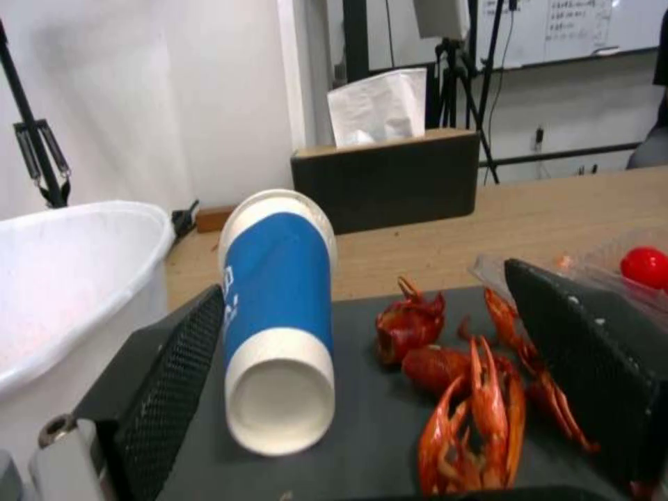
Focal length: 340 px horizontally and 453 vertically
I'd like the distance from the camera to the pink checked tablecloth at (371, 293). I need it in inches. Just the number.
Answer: Not in frame.
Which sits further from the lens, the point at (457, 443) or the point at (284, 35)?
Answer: point at (284, 35)
